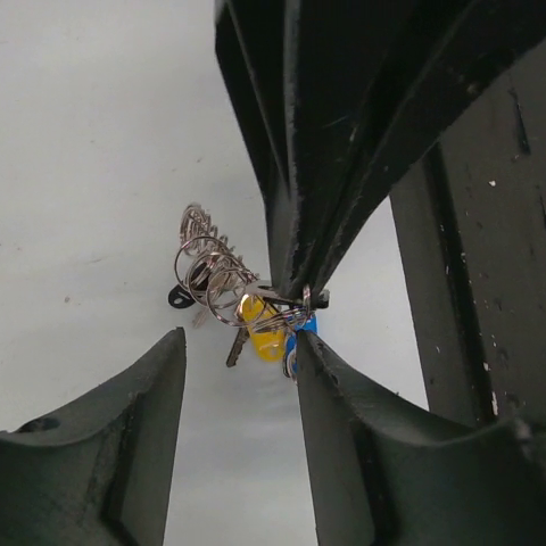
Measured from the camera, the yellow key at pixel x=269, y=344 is 30.6 cm away.
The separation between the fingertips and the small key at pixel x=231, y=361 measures 16.4 cm.
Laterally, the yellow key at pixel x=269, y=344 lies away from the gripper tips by 1.8 cm right.
